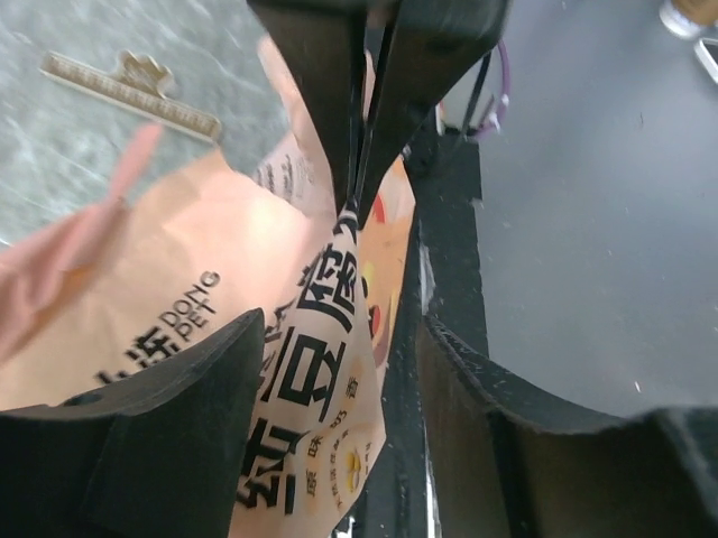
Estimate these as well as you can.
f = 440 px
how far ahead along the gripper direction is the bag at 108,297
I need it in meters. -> The bag at 108,297: 0.011 meters.
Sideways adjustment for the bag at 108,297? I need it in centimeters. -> I'd say 8.4 centimeters left.
